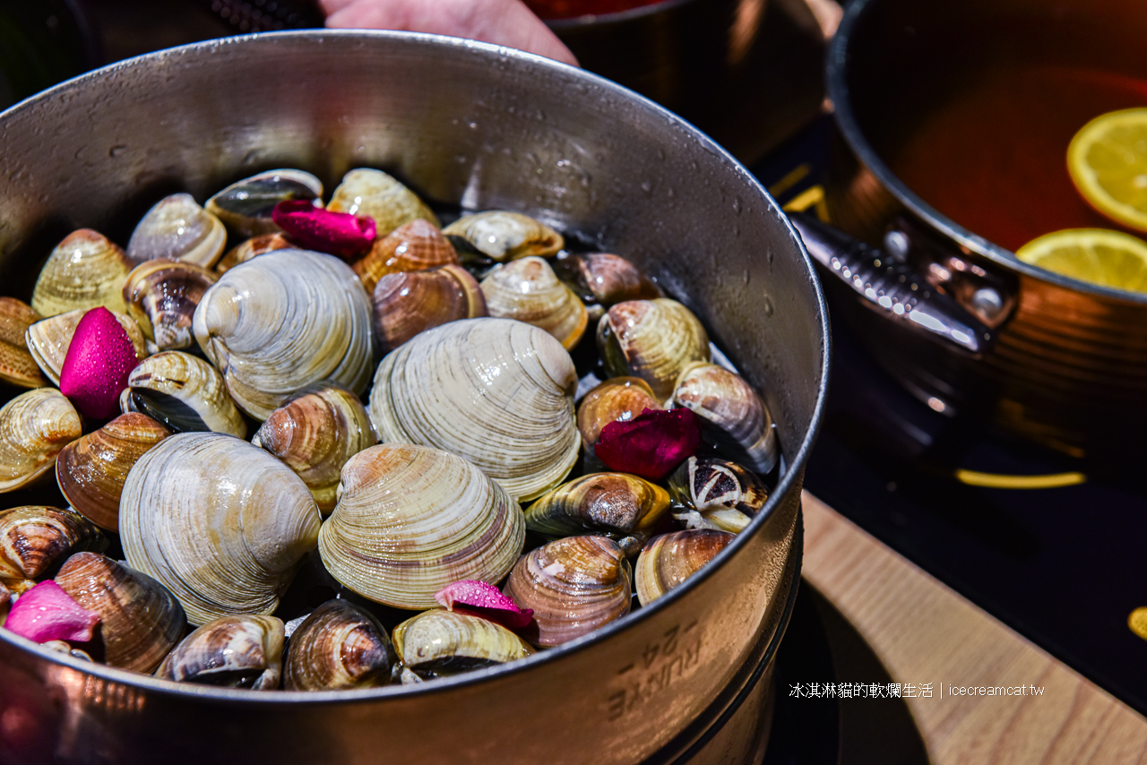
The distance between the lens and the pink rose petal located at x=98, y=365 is 385 mm.
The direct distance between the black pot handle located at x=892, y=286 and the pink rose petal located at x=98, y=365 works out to 261 mm.
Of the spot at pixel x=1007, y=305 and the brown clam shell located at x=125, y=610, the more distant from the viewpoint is the spot at pixel x=1007, y=305.
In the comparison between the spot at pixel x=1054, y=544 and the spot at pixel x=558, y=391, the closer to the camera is the spot at pixel x=558, y=391.
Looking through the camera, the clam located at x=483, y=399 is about 389 mm away.
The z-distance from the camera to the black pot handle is 439 mm.
